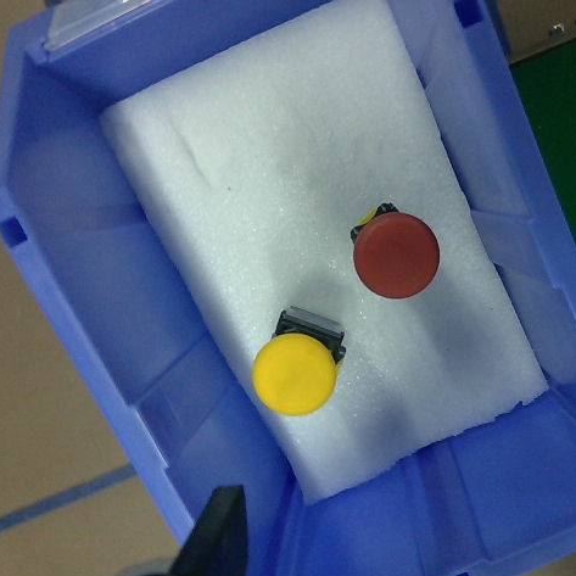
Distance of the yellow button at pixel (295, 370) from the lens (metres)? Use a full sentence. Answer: Along the camera's viewing axis, the yellow button at pixel (295, 370) is 0.257 metres out.
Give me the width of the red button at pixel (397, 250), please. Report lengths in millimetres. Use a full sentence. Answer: Measured across, the red button at pixel (397, 250) comes to 38 millimetres.
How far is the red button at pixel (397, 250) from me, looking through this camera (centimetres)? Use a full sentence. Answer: Seen from the camera, the red button at pixel (397, 250) lies at a depth of 25.0 centimetres.
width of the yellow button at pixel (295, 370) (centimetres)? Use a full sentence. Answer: The yellow button at pixel (295, 370) has a width of 3.8 centimetres.
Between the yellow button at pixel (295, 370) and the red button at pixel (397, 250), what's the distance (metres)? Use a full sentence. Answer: From the yellow button at pixel (295, 370) to the red button at pixel (397, 250) it is 0.072 metres.
